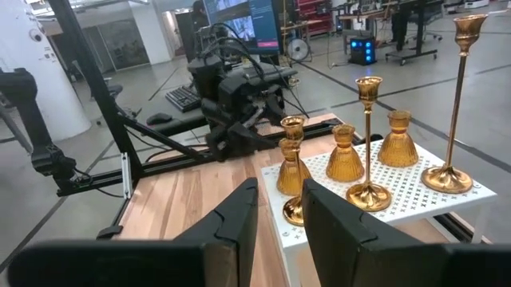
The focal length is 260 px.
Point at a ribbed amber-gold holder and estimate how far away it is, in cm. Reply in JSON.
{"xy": [345, 168], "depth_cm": 46.4}
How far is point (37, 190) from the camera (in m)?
2.806
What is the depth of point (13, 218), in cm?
239.1
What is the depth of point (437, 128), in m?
2.490
